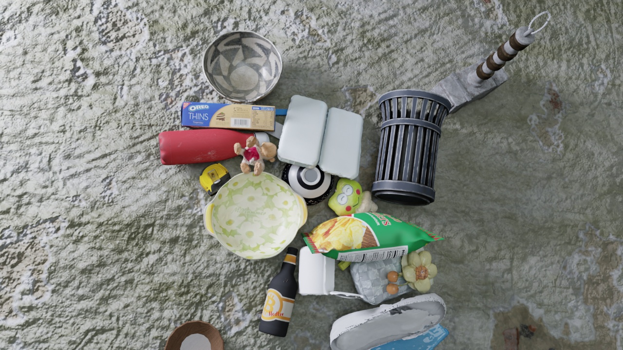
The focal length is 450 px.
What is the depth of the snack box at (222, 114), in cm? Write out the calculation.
Opposite edges: (181, 113), (274, 118)
Physical span ≈ 21.1 cm
Apparent span = √((274 − 181)² + (118 − 113)²) = 93 px
Distance = focal length × physical span ÷ apparent span = 450 × 21.1 ÷ 93 = 102.1 cm
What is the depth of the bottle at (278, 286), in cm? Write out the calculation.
Opposite edges: (292, 247), (271, 335)
Physical span ≈ 19.0 cm
Apparent span = √((292 − 271)² + (335 − 247)²) = 90 px
Distance = focal length × physical span ÷ apparent span = 450 × 19.0 ÷ 90 = 95.0 cm
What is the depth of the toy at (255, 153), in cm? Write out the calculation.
Opposite edges: (233, 149), (277, 149)
Physical span ≈ 9.3 cm
Apparent span = 277 − 233 = 44 px
Distance = focal length × physical span ÷ apparent span = 450 × 9.3 ÷ 44 = 95.1 cm
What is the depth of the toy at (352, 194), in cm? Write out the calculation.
Opposite edges: (327, 205), (377, 205)
Physical span ≈ 11.2 cm
Apparent span = 377 − 327 = 50 px
Distance = focal length × physical span ÷ apparent span = 450 × 11.2 ÷ 50 = 100.8 cm
